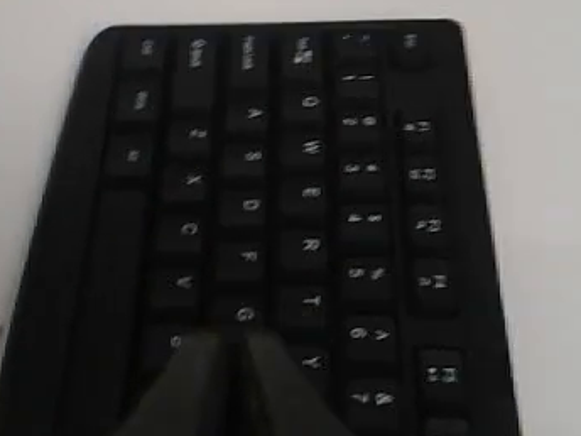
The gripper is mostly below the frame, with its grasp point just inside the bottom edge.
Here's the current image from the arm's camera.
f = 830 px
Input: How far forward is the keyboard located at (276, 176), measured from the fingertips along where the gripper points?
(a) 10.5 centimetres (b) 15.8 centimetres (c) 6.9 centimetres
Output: (b) 15.8 centimetres
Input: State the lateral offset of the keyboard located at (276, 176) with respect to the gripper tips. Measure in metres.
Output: right by 0.019 metres
